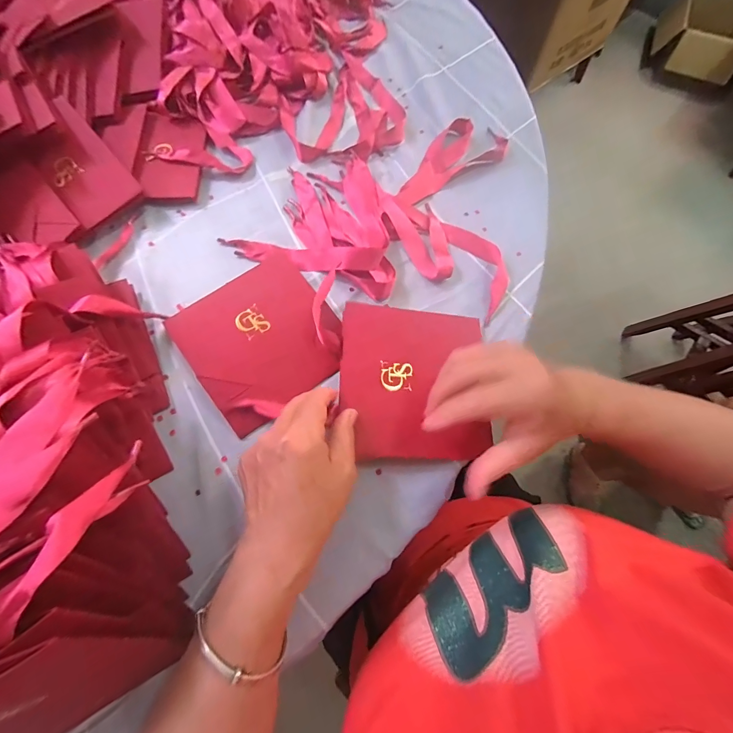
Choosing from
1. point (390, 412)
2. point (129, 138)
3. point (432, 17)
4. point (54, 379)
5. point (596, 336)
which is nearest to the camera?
point (54, 379)

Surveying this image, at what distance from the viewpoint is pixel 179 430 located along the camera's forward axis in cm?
32.0

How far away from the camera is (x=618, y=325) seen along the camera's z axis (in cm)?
136.8

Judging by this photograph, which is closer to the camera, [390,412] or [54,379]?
[54,379]

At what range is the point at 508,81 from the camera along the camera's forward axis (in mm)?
503

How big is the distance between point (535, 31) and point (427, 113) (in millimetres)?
780

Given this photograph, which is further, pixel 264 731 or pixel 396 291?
pixel 396 291

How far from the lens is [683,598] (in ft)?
0.680

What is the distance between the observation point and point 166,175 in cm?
40.9

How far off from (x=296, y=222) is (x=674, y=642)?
0.443 meters

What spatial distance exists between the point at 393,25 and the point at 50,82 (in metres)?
0.481

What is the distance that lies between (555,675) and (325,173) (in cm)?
49.2

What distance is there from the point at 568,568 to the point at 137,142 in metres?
0.602

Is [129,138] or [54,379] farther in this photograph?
[129,138]

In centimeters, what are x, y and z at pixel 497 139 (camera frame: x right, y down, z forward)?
(17.0, -29.6, 44.6)

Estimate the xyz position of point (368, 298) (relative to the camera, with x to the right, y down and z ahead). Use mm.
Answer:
(2, -73, 369)

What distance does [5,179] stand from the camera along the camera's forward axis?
0.367 m

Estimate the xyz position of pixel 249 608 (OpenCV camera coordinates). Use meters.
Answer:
(-0.070, 0.144, 0.215)

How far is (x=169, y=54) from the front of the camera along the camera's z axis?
432mm

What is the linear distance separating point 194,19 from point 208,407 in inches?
19.69

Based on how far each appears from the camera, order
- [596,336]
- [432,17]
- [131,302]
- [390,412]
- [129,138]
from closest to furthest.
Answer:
[390,412]
[131,302]
[129,138]
[432,17]
[596,336]

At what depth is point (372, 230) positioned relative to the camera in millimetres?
388

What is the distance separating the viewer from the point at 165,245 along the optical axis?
387 mm
